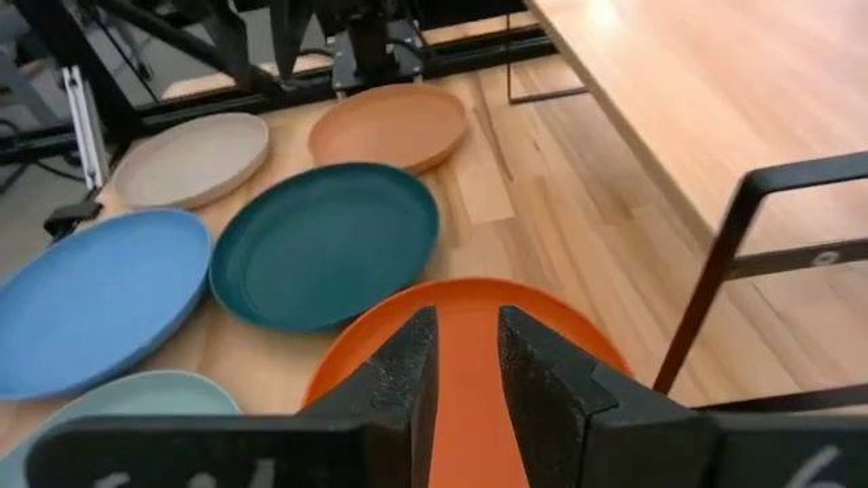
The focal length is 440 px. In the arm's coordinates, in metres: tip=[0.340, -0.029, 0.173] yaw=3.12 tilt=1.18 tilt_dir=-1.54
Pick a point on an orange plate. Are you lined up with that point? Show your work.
Orange plate: pixel (478, 460)
Where the gripper would land if it went straight down: below the picture
Gap right in the picture ~ -0.009 m
Gap up in the picture ~ 0.036 m
Picture right, in the arm's axes = (cos(yaw), sin(yaw)) = (cos(3.12), sin(3.12)) = (-1.000, 0.022)
Picture up, in the arm's axes = (-sin(yaw), cos(yaw)) = (-0.022, -1.000)
Move = gap right * picture right + gap up * picture up = -0.009 * (-1.000, 0.022) + 0.036 * (-0.022, -1.000) = (0.008, -0.036) m
Goal = tip + move = (0.340, -0.029) + (0.008, -0.036) = (0.348, -0.065) m
Distance to move = sqrt(0.008**2 + (-0.036)**2) = 0.037 m
Lined up (within 0.02 m)? 0.037 >= 0.02, so no
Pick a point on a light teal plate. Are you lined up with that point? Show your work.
Light teal plate: pixel (155, 392)
Where the gripper would land if it went straight down: below the picture
Gap right in the picture ~ -0.240 m
Gap up in the picture ~ 0.092 m
Picture right, in the arm's axes = (cos(yaw), sin(yaw)) = (cos(3.12), sin(3.12)) = (-1.000, 0.022)
Picture up, in the arm's axes = (-sin(yaw), cos(yaw)) = (-0.022, -1.000)
Move = gap right * picture right + gap up * picture up = -0.240 * (-1.000, 0.022) + 0.092 * (-0.022, -1.000) = (0.238, -0.097) m
Goal = tip + move = (0.340, -0.029) + (0.238, -0.097) = (0.578, -0.126) m
Distance to move = sqrt(0.238**2 + (-0.097)**2) = 0.257 m
Lined up (within 0.02 m)? 0.257 >= 0.02, so no
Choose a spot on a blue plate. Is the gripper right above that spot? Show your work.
Blue plate: pixel (101, 298)
Where the gripper would land if it went straight down: below the picture
Gap right in the picture ~ -0.340 m
Gap up in the picture ~ 0.190 m
Picture right, in the arm's axes = (cos(yaw), sin(yaw)) = (cos(3.12), sin(3.12)) = (-1.000, 0.022)
Picture up, in the arm's axes = (-sin(yaw), cos(yaw)) = (-0.022, -1.000)
Move = gap right * picture right + gap up * picture up = -0.340 * (-1.000, 0.022) + 0.190 * (-0.022, -1.000) = (0.336, -0.197) m
Goal = tip + move = (0.340, -0.029) + (0.336, -0.197) = (0.676, -0.226) m
Distance to move = sqrt(0.336**2 + (-0.197)**2) = 0.389 m
Lined up (within 0.02 m)? 0.389 >= 0.02, so no
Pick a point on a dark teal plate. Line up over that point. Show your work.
Dark teal plate: pixel (327, 244)
Where the gripper would land if it went straight down: below the picture
Gap right in the picture ~ -0.132 m
Gap up in the picture ~ 0.227 m
Picture right, in the arm's axes = (cos(yaw), sin(yaw)) = (cos(3.12), sin(3.12)) = (-1.000, 0.022)
Picture up, in the arm's axes = (-sin(yaw), cos(yaw)) = (-0.022, -1.000)
Move = gap right * picture right + gap up * picture up = -0.132 * (-1.000, 0.022) + 0.227 * (-0.022, -1.000) = (0.127, -0.230) m
Goal = tip + move = (0.340, -0.029) + (0.127, -0.230) = (0.467, -0.259) m
Distance to move = sqrt(0.127**2 + (-0.230)**2) = 0.263 m
Lined up already (within 0.02 m)? 0.263 >= 0.02, so no
